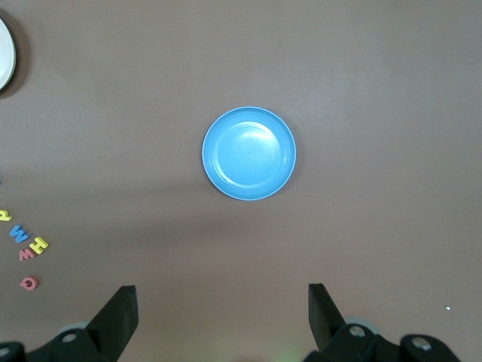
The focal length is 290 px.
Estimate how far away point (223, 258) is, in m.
0.675
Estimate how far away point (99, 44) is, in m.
0.616
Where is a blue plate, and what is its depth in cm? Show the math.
Position in the image: (249, 153)
Edges: (201, 153), (296, 153)
Span in pixels = 296 - 201 = 95 px
Real span: about 20.0 cm
Distance from the camera = focal length * real span / span in pixels = 290 * 20.0 / 95 = 61.1 cm
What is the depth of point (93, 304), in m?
0.706
